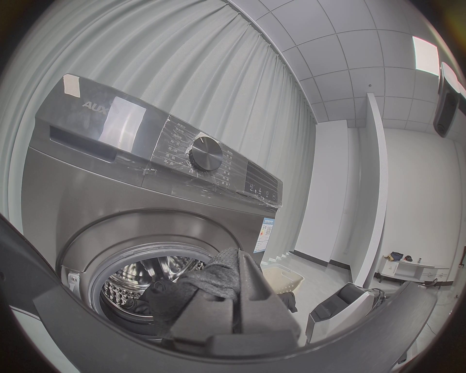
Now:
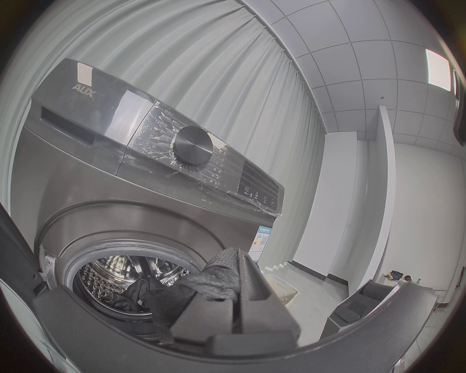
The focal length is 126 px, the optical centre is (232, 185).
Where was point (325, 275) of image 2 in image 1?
[327, 261]
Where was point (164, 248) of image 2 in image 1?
[186, 246]
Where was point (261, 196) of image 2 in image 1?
[264, 191]
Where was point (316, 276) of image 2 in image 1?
[319, 263]
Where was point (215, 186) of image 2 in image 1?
[226, 187]
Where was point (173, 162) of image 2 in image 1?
[191, 170]
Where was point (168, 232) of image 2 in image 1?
[189, 232]
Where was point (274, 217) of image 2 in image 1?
[275, 209]
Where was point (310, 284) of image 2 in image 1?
[313, 271]
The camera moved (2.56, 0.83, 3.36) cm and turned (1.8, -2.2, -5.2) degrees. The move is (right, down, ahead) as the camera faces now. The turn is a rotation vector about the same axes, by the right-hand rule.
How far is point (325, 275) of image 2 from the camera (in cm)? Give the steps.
Same point in image 1: (327, 261)
Lens distortion: too large to triangulate
Depth by eye ≈ 151.5 cm
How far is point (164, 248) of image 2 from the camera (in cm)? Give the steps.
Same point in image 1: (186, 246)
Lens distortion: too large to triangulate
Depth by eye ≈ 18.3 cm
